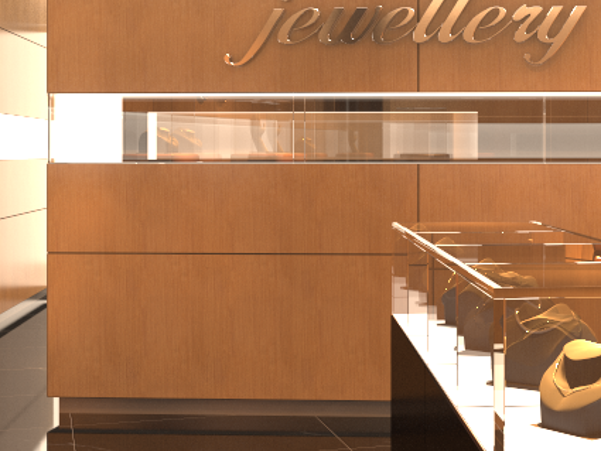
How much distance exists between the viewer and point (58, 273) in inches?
293

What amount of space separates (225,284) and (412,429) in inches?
123

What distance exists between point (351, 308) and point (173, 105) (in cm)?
155

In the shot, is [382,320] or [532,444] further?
[382,320]

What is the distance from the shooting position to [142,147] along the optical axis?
733 cm

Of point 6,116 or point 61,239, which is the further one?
point 6,116

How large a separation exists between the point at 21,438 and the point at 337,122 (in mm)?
2391

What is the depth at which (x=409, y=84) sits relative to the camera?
7.04 metres

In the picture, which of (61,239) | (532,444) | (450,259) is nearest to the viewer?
(532,444)

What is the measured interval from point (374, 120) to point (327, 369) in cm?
144

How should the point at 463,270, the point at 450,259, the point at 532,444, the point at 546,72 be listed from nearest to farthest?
1. the point at 532,444
2. the point at 463,270
3. the point at 450,259
4. the point at 546,72

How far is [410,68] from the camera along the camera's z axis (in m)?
7.03

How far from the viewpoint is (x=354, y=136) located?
7.12 meters

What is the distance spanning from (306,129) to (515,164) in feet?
3.96

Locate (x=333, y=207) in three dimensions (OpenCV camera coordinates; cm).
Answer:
(19, -11, 716)

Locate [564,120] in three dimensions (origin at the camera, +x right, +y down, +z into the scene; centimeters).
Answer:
(148, -58, 691)

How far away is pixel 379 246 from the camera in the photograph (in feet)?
23.4

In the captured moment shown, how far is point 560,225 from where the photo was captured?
6.94m

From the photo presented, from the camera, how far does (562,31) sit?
6820 millimetres

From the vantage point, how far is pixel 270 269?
285 inches

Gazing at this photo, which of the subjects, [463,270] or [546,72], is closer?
[463,270]

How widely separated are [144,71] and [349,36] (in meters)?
1.21

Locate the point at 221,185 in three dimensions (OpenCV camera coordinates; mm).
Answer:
(-447, -229, 7260)
